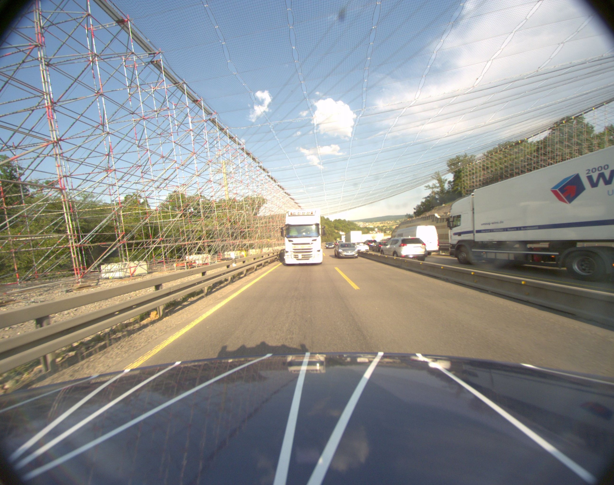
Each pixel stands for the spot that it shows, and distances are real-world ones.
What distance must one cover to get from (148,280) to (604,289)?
19.0 m

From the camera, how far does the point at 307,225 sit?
13.6 meters

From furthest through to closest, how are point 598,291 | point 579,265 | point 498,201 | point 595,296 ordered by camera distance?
point 498,201, point 579,265, point 598,291, point 595,296

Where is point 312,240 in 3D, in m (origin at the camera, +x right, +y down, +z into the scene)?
(0.29, -0.30, 15.11)

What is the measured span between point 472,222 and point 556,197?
13.3 ft

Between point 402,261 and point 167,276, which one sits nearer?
point 402,261

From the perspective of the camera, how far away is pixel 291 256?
536 inches

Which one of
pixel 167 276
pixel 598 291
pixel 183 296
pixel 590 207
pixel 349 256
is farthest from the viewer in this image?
pixel 349 256

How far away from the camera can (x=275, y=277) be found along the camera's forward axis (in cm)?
1052

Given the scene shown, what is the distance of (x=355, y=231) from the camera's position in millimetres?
53019

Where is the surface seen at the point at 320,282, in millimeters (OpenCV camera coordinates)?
(495, 1542, 8846)

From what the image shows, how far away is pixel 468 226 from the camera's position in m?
11.7

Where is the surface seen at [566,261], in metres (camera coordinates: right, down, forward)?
(8.86, 0.57, 7.40)

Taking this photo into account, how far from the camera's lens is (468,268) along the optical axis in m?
11.1

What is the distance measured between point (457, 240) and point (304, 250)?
9.06m

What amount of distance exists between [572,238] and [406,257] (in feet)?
21.2

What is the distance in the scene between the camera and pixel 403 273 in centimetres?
1023

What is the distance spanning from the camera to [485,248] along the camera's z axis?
460 inches

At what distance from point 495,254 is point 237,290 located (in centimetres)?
1147

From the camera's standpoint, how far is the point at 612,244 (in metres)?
6.08

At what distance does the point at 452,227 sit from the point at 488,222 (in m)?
2.73

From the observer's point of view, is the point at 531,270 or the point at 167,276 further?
the point at 167,276

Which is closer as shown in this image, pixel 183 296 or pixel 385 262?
pixel 183 296
